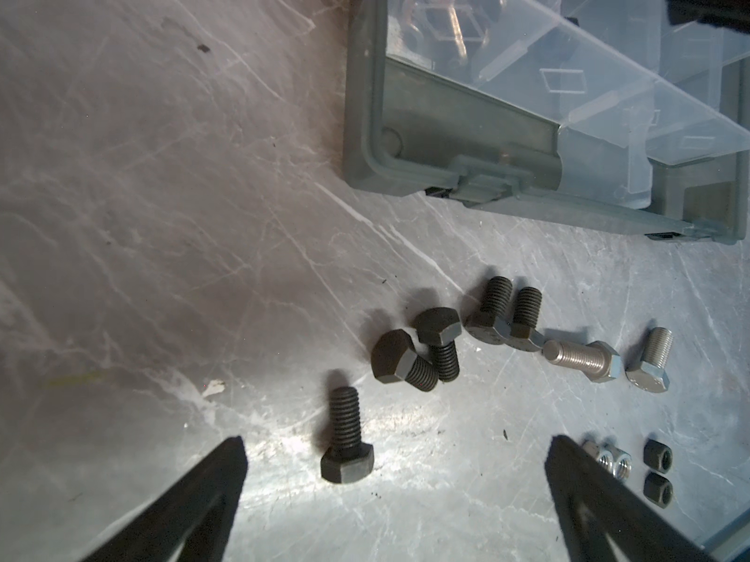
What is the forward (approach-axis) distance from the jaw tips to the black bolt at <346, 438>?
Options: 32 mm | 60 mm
32 mm
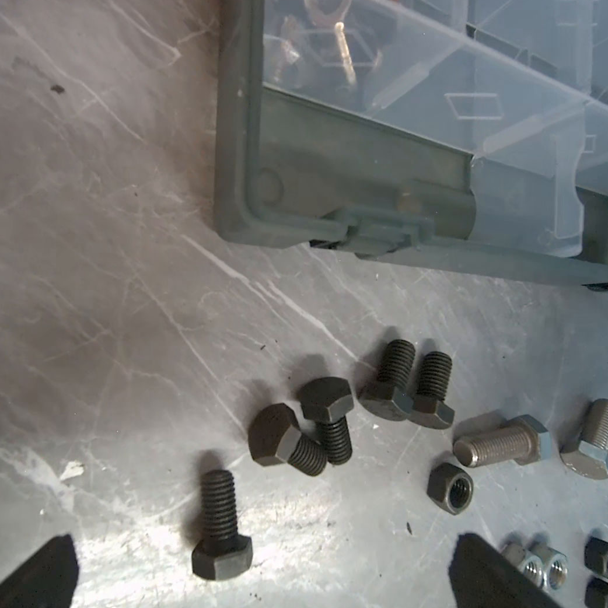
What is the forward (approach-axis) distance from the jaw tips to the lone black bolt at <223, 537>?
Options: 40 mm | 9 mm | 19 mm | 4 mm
40 mm
